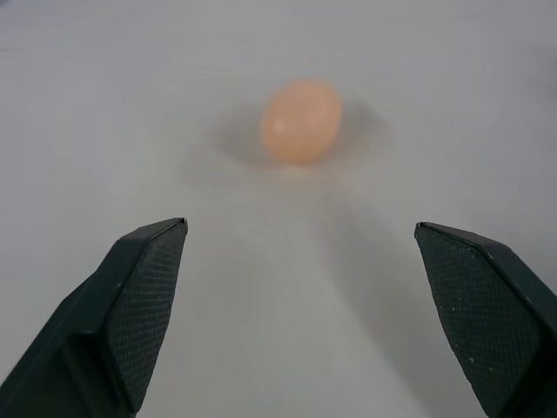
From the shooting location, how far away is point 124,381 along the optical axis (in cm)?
6.3

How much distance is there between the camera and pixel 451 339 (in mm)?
82

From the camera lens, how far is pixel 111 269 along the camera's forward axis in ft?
0.216

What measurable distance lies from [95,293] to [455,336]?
7.9cm

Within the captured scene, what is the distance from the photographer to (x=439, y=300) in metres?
0.089

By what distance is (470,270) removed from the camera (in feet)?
0.250

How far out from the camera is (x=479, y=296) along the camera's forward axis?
2.86 inches

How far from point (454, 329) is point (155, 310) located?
7.1 centimetres

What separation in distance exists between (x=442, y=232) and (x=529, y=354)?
1.40 inches

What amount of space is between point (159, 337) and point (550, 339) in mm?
78

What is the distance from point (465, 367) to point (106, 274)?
0.259 feet

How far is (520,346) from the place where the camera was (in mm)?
62

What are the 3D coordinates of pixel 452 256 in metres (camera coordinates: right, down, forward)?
(0.042, 0.011, 0.083)

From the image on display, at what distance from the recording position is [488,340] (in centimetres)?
6.9

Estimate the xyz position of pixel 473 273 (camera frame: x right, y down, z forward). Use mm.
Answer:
(43, 14, 75)

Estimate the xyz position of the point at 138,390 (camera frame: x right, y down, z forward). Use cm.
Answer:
(-2.8, 3.7, 6.9)

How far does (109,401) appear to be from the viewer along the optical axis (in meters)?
0.063
